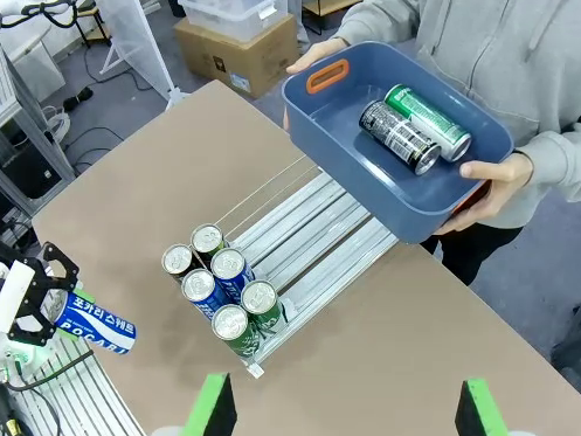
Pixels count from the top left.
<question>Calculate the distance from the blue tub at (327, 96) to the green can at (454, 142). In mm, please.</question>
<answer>approximately 213 millimetres</answer>
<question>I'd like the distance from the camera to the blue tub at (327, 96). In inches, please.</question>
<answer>approximately 24.1 inches</answer>
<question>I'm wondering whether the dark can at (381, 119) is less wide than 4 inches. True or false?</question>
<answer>true</answer>
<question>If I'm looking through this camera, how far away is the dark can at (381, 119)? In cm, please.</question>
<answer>approximately 56.0 centimetres</answer>
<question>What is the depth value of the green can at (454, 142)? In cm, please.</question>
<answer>approximately 52.9 centimetres</answer>
